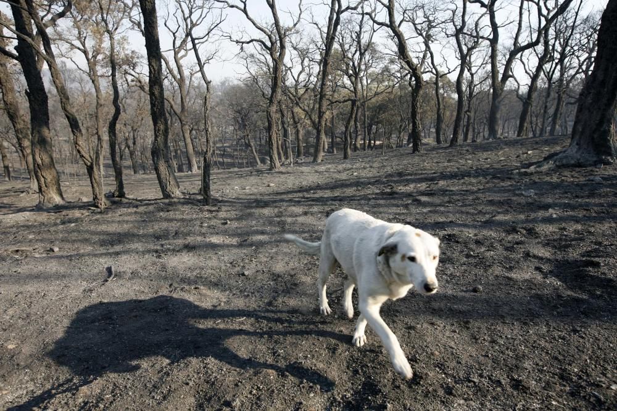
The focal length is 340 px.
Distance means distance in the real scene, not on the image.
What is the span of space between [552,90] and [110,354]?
49085 millimetres

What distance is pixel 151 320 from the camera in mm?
4148

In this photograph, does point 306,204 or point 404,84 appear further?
point 404,84

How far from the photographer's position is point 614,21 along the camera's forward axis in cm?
810

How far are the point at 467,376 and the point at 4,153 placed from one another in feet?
112

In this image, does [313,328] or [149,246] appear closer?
[313,328]

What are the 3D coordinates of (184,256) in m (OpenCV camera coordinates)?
(-2.29, 0.94, 6.25)

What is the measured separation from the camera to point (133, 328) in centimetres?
398

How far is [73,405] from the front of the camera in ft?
9.21

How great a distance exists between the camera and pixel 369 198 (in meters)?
8.82

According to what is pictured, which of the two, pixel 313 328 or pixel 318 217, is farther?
pixel 318 217

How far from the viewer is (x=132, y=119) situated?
3362 centimetres

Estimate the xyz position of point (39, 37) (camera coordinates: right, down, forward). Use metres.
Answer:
(-10.51, -6.56, 13.19)

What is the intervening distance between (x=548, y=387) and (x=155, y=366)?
3450 millimetres

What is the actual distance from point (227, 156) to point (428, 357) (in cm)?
6197

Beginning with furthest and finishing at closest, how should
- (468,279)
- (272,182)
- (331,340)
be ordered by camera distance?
1. (272,182)
2. (468,279)
3. (331,340)

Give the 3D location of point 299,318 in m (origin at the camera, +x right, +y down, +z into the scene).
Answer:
(-0.11, 1.36, 4.05)

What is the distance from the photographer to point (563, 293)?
3.93 metres

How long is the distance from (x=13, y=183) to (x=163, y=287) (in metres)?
27.4

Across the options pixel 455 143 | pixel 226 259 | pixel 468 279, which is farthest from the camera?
pixel 455 143

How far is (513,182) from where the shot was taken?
27.5ft

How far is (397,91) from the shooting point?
38.3 m

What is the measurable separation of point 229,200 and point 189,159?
2202 centimetres
